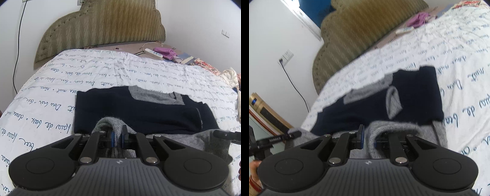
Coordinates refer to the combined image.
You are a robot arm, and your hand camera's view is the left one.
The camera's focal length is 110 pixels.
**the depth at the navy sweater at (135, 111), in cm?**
~28.3 centimetres

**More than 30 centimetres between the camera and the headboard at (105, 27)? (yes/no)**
yes

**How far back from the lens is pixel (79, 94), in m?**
~0.304 metres

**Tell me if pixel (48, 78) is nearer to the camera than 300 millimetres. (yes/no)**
no

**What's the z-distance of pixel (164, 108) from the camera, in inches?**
~12.3 inches

